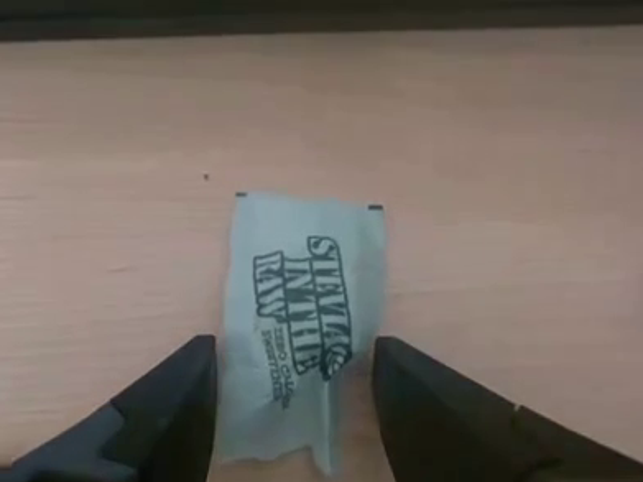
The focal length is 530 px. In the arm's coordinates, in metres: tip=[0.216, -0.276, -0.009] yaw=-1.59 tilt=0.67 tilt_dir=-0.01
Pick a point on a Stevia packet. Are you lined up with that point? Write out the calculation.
Stevia packet: pixel (301, 319)
Spot straight below the gripper: (299, 370)
Error right in the picture: about 0.001 m
Error up in the picture: about 0.010 m
Picture right, in the arm's axes = (cos(yaw), sin(yaw)) = (cos(-1.59), sin(-1.59)) = (-0.019, -1.000)
Picture up, in the arm's axes = (-sin(yaw), cos(yaw)) = (1.000, -0.019)
Move = error right * picture right + error up * picture up = 0.001 * (-0.019, -1.000) + 0.010 * (1.000, -0.019) = (0.010, -0.001) m
Target = tip + move = (0.216, -0.276) + (0.010, -0.001) = (0.226, -0.277) m
Distance to move = sqrt(0.010^2 + (-0.001)^2) = 0.010 m
Lined up (within 0.02 m)? 0.010 < 0.02, so yes
